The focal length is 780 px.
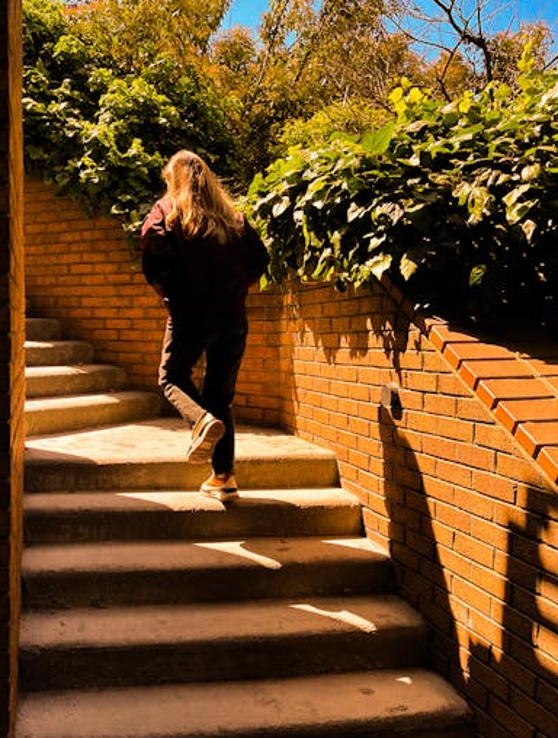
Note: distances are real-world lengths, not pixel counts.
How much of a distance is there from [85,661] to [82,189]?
417 centimetres

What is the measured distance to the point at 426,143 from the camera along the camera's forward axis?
3.63m

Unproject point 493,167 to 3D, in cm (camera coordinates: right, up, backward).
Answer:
(94, 88, -340)

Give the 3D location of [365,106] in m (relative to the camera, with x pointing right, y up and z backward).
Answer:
(1.09, 3.30, -9.78)

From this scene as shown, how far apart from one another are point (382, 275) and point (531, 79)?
4.12 feet

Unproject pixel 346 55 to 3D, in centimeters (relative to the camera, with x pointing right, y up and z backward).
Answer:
(112, 521, -1291)

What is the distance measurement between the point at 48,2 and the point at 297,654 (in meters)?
6.86

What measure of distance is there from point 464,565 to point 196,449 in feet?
4.05

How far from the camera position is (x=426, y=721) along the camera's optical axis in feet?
9.57

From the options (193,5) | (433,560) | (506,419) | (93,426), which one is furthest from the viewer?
(193,5)

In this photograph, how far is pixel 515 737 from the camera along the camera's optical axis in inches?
106

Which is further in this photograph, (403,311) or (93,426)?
(93,426)

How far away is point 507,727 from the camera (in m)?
2.74

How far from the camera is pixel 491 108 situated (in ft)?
12.7

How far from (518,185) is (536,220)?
18 cm

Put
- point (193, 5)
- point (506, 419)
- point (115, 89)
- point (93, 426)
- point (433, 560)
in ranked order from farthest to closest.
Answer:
point (193, 5) > point (115, 89) > point (93, 426) > point (433, 560) > point (506, 419)

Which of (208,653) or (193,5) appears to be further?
(193,5)

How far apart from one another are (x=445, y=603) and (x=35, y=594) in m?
1.70

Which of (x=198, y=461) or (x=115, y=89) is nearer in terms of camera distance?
(x=198, y=461)

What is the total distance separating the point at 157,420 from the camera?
5.48m

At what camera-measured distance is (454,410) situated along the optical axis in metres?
3.07

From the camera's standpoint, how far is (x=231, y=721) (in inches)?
110

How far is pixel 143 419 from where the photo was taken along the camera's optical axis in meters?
5.56
